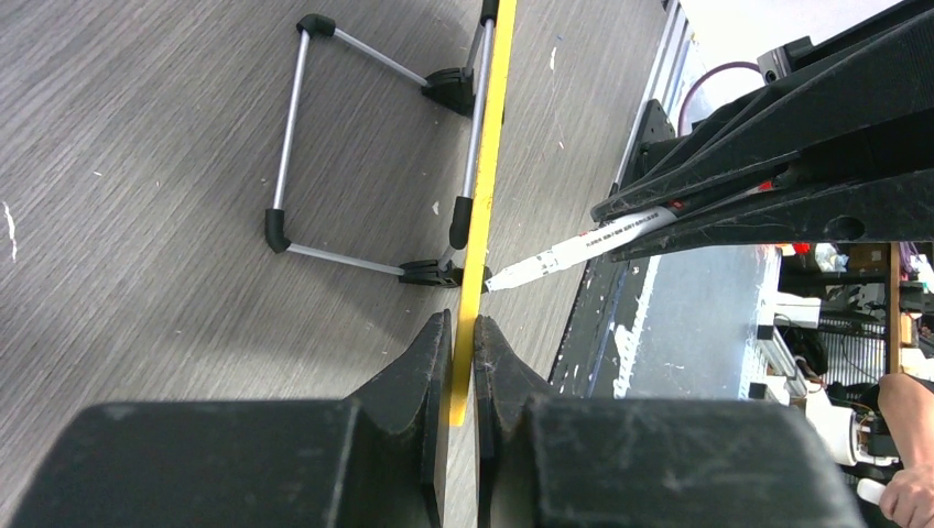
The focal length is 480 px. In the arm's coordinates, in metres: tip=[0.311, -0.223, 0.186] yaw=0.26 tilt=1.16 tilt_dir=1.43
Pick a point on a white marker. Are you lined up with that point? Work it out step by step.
White marker: pixel (630, 226)
Spot straight below the gripper: (266, 326)
Error right in the image ≈ 0.067 m
Error up in the image ≈ 0.037 m
Image right, in the arm's axes = (cos(yaw), sin(yaw)) = (cos(0.26), sin(0.26)) = (0.966, 0.257)
Image up, in the arm's axes = (-sin(yaw), cos(yaw)) = (-0.257, 0.966)
Move = error right · image right + error up · image up = 0.067 · (0.966, 0.257) + 0.037 · (-0.257, 0.966) = (0.055, 0.053) m
New position = tip + move = (0.311, -0.223) + (0.055, 0.053) = (0.366, -0.170) m
Distance to move = √(0.055² + 0.053²) = 0.076 m
Lined up (within 0.02 m)? 0.076 ≥ 0.02, so no
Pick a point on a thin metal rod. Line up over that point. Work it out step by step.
Thin metal rod: pixel (341, 35)
Spot straight below the gripper: (266, 326)
Error right in the image ≈ 0.035 m
Error up in the image ≈ 0.194 m
Image right, in the arm's axes = (cos(yaw), sin(yaw)) = (cos(0.26), sin(0.26)) = (0.966, 0.257)
Image up, in the arm's axes = (-sin(yaw), cos(yaw)) = (-0.257, 0.966)
Move = error right · image right + error up · image up = 0.035 · (0.966, 0.257) + 0.194 · (-0.257, 0.966) = (-0.016, 0.196) m
New position = tip + move = (0.311, -0.223) + (-0.016, 0.196) = (0.295, -0.027) m
Distance to move = √((-0.016)² + 0.196²) = 0.197 m
Lined up already (within 0.02 m)? 0.197 ≥ 0.02, so no
